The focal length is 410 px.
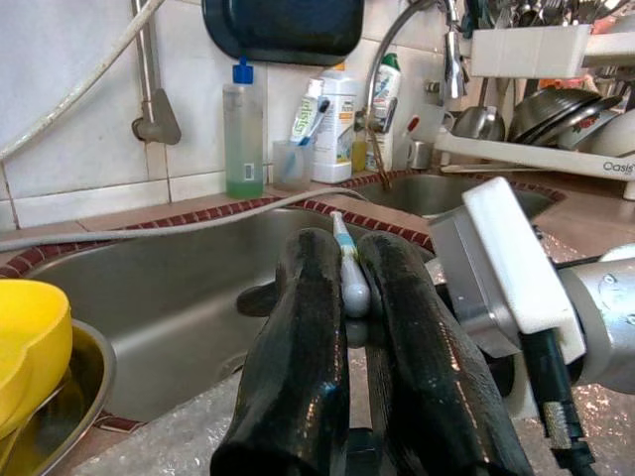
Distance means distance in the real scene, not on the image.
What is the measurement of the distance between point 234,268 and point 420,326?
0.56 metres

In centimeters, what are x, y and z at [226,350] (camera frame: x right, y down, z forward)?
(-12.7, 15.2, 53.6)

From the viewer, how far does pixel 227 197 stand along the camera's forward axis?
644 millimetres

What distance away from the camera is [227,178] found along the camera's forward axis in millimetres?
632

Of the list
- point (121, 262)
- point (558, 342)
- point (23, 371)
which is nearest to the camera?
point (558, 342)

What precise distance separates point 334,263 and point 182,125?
563 mm

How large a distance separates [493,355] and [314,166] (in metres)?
0.66

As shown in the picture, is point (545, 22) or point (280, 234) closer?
point (280, 234)

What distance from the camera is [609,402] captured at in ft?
0.74

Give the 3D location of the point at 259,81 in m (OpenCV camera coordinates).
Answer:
(-0.105, -0.261, 0.671)

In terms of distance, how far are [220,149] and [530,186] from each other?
65.6 cm

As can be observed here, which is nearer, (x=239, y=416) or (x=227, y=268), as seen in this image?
(x=239, y=416)

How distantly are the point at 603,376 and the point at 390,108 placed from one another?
0.79 meters

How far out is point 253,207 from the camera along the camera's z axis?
2.047 ft

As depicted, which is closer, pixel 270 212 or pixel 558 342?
pixel 558 342

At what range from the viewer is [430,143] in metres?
0.98

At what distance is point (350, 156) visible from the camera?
2.585ft

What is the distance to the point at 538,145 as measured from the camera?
2.862 feet

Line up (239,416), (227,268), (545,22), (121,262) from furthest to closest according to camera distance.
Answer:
(545,22), (227,268), (121,262), (239,416)

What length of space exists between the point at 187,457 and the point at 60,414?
0.11 metres

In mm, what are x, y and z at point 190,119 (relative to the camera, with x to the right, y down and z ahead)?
(-196, -175, 595)

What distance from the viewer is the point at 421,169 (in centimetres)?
98.0

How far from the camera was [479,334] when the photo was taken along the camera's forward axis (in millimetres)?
121
